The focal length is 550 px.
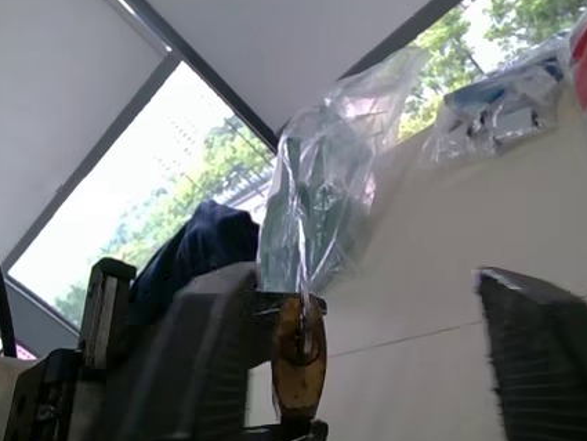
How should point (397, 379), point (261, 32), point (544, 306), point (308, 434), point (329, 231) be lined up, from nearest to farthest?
1. point (544, 306)
2. point (308, 434)
3. point (397, 379)
4. point (329, 231)
5. point (261, 32)

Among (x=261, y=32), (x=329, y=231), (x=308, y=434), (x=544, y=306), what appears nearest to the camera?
(x=544, y=306)

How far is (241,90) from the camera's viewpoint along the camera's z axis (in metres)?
0.99

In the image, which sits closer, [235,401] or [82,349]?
[235,401]

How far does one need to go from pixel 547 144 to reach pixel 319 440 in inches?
14.56

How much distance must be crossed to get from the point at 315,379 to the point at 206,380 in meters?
0.08

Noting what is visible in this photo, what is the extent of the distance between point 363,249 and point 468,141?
0.15 meters

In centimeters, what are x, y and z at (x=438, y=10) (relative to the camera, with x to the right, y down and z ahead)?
(20.5, -29.6, 77.8)

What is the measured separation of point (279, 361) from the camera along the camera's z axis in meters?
0.14

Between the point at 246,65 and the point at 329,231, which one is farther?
the point at 246,65

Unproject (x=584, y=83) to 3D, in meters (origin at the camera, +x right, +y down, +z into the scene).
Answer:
(0.204, -0.096, 0.377)

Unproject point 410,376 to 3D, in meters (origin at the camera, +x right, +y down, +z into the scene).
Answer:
(0.079, 0.104, 0.355)

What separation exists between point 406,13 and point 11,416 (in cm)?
76.7

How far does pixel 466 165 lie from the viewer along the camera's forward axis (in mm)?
522

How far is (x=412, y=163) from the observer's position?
605 millimetres

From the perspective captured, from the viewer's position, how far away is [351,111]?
632mm

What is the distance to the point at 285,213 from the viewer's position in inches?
24.06

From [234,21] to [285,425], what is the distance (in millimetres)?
851

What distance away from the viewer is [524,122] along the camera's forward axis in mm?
466

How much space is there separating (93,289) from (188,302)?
114 millimetres

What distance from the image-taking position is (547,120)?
0.46 meters

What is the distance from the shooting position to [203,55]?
0.97m

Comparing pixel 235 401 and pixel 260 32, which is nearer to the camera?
pixel 235 401
